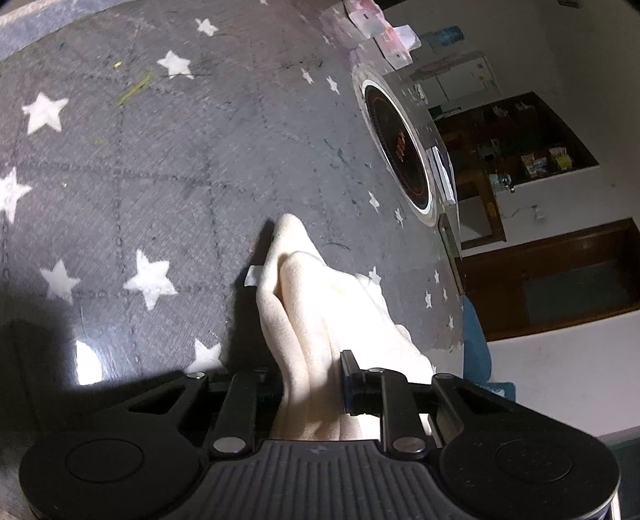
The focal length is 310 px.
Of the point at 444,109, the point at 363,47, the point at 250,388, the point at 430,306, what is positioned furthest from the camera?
the point at 444,109

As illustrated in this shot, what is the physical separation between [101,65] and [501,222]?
273.8 cm

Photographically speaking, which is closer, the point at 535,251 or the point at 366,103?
the point at 366,103

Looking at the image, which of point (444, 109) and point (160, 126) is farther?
point (444, 109)

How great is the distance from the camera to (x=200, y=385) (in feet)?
0.272

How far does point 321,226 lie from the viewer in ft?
0.754

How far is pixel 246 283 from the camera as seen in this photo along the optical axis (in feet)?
0.520

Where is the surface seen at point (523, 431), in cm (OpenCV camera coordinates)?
(4.9, 4.0, 5.3)

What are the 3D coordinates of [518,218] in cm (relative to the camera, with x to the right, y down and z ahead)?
(183.6, -41.8, 241.9)

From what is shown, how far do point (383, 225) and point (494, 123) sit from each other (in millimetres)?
4720

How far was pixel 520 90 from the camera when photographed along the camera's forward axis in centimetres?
352.9

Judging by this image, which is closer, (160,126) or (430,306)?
(160,126)

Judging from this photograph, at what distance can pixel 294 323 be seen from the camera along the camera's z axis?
13.7 centimetres

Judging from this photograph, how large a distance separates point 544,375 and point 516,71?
4.398 m

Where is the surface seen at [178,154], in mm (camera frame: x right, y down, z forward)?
(-73, -56, 140)

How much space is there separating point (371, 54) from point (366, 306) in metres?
0.608

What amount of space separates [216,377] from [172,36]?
21.1 cm

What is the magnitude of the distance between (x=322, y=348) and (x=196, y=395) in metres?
0.068

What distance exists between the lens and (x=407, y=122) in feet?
1.996

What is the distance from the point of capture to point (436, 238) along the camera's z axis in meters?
0.524

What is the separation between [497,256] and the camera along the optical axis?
2320mm

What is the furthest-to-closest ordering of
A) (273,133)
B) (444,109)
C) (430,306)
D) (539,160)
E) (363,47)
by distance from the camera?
(444,109)
(539,160)
(363,47)
(430,306)
(273,133)

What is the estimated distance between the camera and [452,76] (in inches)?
138.99
